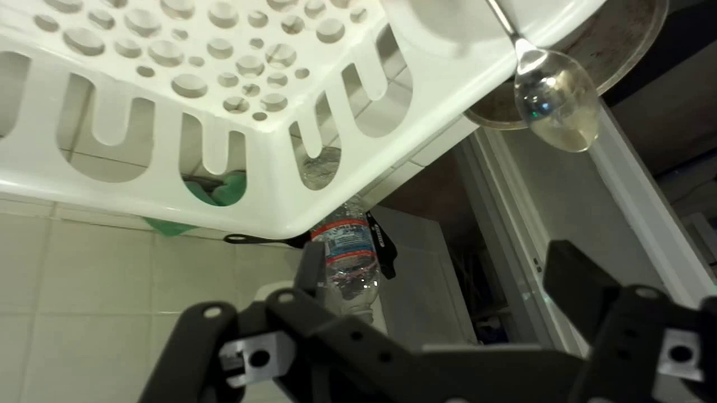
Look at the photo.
Tell which is farther away: the spoon at pixel (558, 100) or pixel (243, 254).
Answer:
pixel (243, 254)
what is distance between pixel (429, 271) and the spoon at pixel (558, 100)
(Unit: centimetres) A rough figure will do. Number only.
Answer:
241
what is distance of pixel (63, 43) to the camera
(Unit: centimetres) A rough figure will do. Number only.
Answer:
29
How far away from the viewer does pixel (669, 254) sit? (Unit: centimetres) A rough figure will do. Number only.
Answer:
105
the depth at pixel (429, 271)? (Unit: centimetres) A rough figure will do. Number only.
Answer:
256
